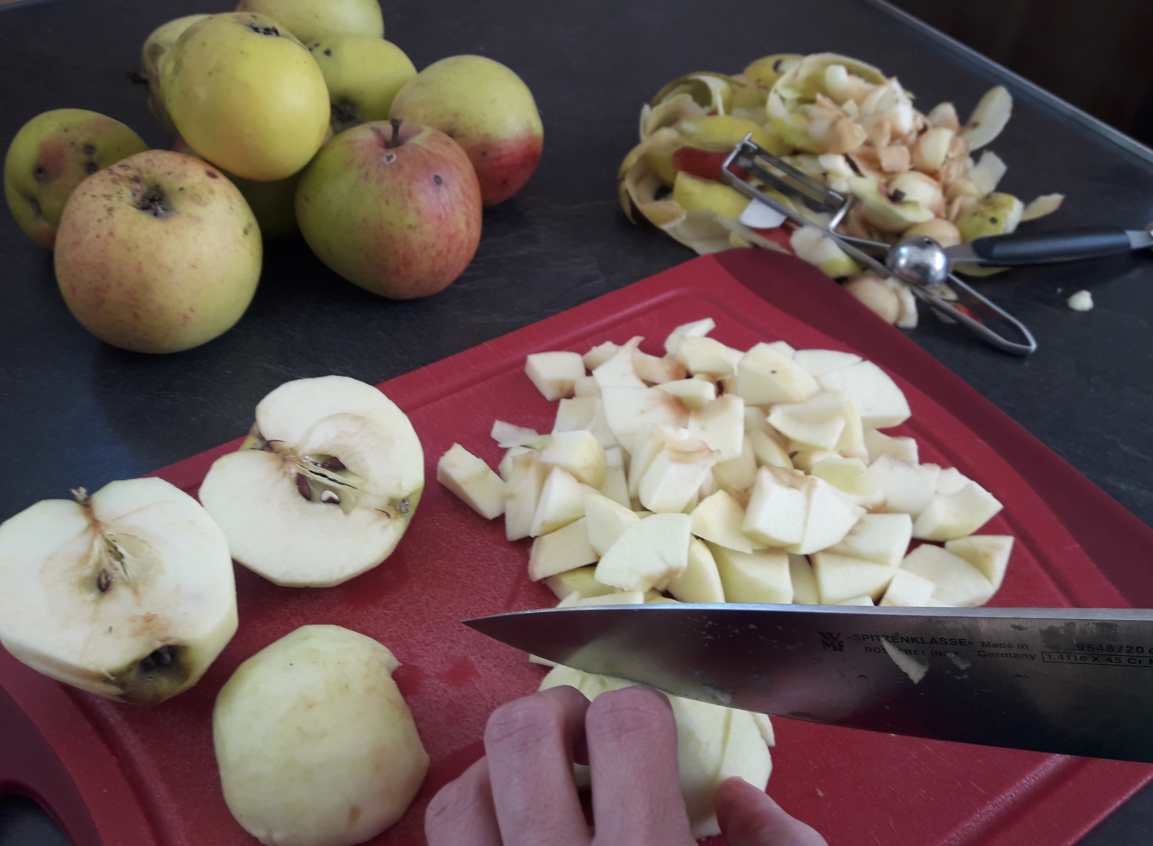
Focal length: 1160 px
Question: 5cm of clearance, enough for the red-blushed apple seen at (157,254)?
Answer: No.

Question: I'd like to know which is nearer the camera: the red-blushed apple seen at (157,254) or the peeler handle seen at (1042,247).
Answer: Depth-wise, of the red-blushed apple seen at (157,254) and the peeler handle seen at (1042,247), the nearer is the red-blushed apple.

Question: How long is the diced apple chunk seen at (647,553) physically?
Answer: The object referred to as the diced apple chunk seen at (647,553) is roughly 3cm long.

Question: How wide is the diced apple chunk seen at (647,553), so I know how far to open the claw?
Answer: The estimated width of the diced apple chunk seen at (647,553) is 2cm.

